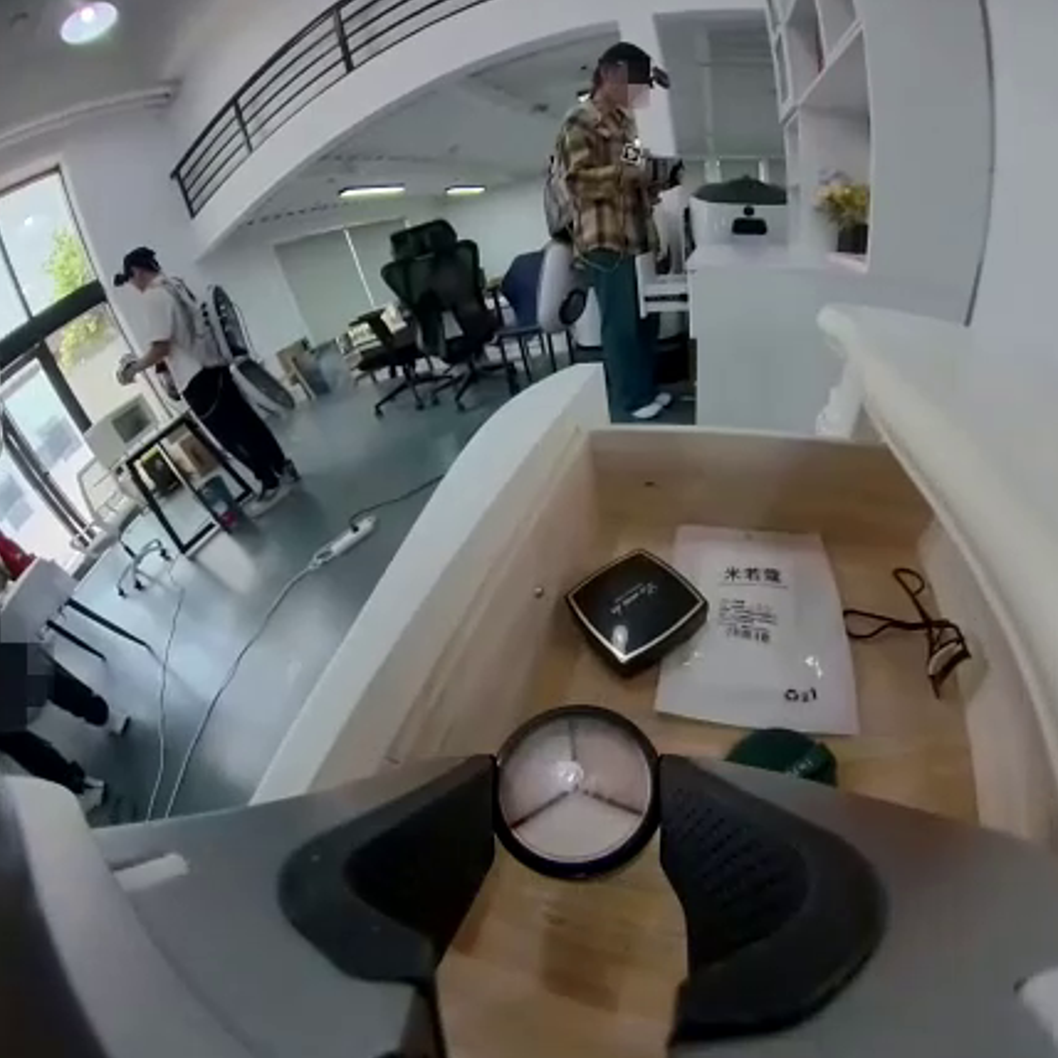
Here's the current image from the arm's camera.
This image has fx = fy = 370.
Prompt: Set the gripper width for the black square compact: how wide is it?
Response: 7.3 centimetres

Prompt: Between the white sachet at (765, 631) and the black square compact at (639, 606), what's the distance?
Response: 7.9 centimetres

